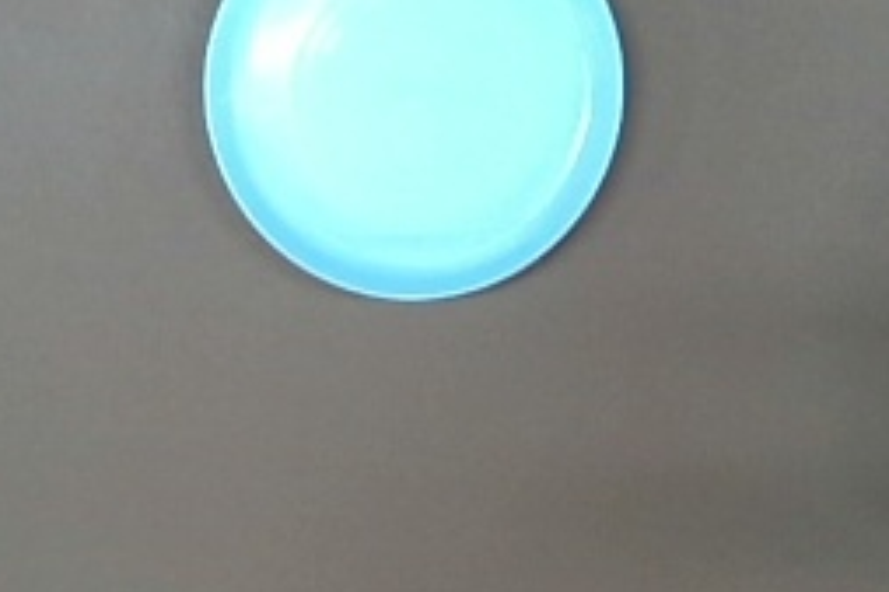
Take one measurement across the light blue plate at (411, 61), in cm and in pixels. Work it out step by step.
True span ≈ 18.3 cm
Opposite edges: (208, 87), (621, 87)
Apparent span = 621 − 208 = 413 px
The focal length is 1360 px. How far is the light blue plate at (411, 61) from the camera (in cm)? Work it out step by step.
Depth = focal length × true span ÷ apparent span = 1360 × 18.3 ÷ 413 = 60.3 cm
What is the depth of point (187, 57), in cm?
61.9
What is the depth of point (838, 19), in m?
0.603
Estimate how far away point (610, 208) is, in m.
0.621
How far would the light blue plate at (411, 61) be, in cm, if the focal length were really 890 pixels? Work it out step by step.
Depth = focal length × true span ÷ apparent span = 890 × 18.3 ÷ 413 = 39.4 cm
